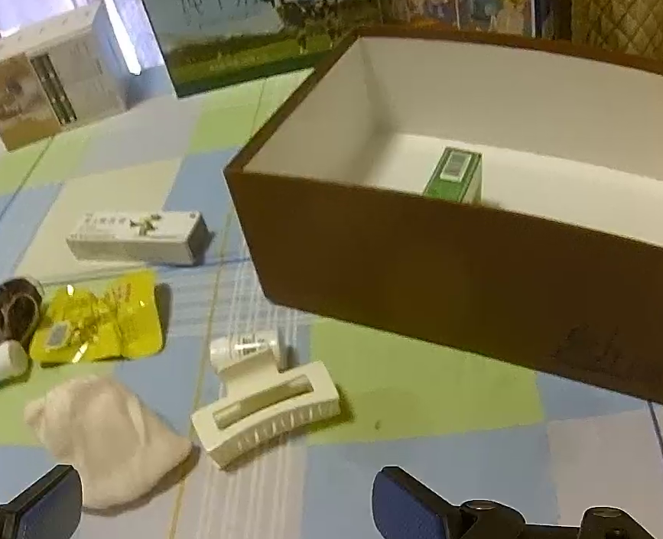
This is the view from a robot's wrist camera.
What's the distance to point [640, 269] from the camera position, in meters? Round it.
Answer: Roughly 0.26m.
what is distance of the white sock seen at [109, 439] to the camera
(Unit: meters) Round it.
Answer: Around 0.31m.
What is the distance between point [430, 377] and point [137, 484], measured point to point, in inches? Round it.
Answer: roughly 8in
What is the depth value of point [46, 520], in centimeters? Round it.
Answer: 10cm.
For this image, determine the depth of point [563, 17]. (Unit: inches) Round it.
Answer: 28in or so.
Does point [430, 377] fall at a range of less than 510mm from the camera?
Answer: Yes.
